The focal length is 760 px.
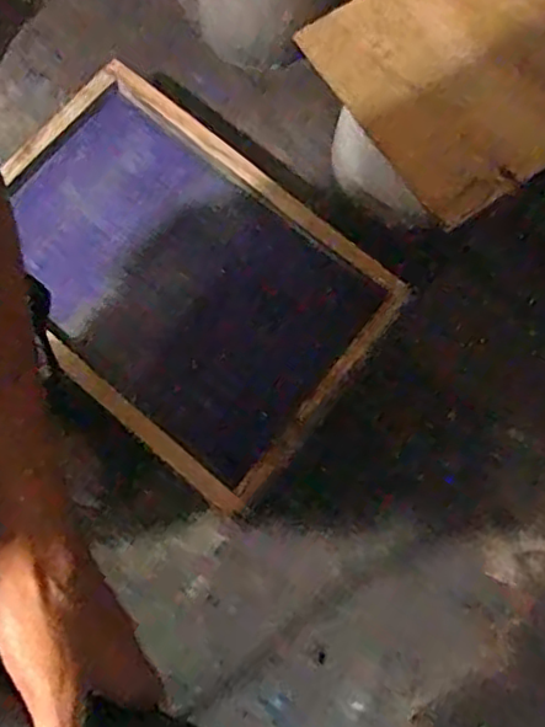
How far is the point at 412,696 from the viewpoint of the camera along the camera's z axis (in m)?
1.362

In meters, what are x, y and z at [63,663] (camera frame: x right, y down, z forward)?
(-0.095, 0.133, 0.359)

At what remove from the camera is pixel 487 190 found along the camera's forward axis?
1.064 m

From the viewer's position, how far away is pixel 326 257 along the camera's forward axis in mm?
1259

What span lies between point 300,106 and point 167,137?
26.6 cm

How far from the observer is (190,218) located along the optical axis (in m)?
1.272

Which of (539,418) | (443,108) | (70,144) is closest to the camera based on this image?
(443,108)

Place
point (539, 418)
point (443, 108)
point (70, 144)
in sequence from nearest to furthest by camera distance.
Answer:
point (443, 108)
point (70, 144)
point (539, 418)

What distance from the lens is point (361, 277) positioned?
125.0 centimetres

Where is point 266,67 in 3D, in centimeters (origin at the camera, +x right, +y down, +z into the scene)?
(-1.0, -55.3, 134.7)

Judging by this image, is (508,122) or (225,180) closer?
(508,122)

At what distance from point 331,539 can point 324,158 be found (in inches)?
25.97

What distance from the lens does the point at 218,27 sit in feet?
4.309

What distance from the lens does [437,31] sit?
1.081m

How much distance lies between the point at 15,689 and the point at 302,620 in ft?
3.337

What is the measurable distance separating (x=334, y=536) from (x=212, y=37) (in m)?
0.930

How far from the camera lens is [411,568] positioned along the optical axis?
138.1cm

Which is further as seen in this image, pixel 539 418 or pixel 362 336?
pixel 539 418

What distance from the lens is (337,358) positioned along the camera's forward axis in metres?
1.271

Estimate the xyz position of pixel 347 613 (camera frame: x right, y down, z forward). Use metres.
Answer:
(0.122, 0.409, 1.358)

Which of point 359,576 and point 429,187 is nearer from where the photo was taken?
point 429,187

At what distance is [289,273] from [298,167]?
0.737 ft

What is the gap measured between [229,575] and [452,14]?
0.960 m
